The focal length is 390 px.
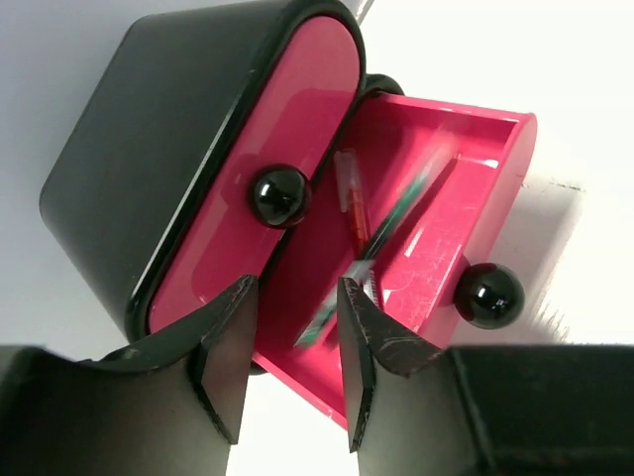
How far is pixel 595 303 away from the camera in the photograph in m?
0.22

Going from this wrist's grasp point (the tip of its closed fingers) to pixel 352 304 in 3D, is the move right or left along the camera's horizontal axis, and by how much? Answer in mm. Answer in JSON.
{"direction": "right", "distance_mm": 18}

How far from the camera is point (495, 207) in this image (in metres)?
0.18

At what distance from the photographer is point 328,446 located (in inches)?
11.30

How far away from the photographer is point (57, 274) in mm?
334

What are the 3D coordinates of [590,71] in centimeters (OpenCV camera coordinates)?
(19.2, -11.6, 26.3)

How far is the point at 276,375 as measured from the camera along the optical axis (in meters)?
0.21

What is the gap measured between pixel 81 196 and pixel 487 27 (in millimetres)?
340

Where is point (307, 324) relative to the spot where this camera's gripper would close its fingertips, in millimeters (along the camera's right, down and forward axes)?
(4, 33, 87)

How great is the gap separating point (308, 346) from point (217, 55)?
0.17 metres

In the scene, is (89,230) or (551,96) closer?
(89,230)

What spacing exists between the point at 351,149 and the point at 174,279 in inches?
5.45

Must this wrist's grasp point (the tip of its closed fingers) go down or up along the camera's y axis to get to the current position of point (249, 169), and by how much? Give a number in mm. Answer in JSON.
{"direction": "up", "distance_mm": 51}

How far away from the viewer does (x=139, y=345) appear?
0.267ft

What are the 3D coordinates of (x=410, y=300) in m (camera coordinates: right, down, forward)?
(0.054, 0.032, 0.209)

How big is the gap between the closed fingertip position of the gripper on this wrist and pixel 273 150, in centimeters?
7.2

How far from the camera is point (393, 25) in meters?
0.39

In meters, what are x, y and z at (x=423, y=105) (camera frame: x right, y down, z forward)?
(0.062, -0.074, 0.211)

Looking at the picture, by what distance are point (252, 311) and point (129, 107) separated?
0.577ft

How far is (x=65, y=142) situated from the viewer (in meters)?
0.30

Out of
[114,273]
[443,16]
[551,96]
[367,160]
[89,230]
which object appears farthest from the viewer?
[443,16]

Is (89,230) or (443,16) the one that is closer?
(89,230)

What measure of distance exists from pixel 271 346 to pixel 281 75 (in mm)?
149

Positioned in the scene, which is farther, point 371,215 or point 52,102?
point 52,102

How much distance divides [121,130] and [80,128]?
7.7 centimetres

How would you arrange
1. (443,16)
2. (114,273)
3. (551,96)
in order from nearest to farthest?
(114,273) < (551,96) < (443,16)

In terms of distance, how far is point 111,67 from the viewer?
0.29 meters
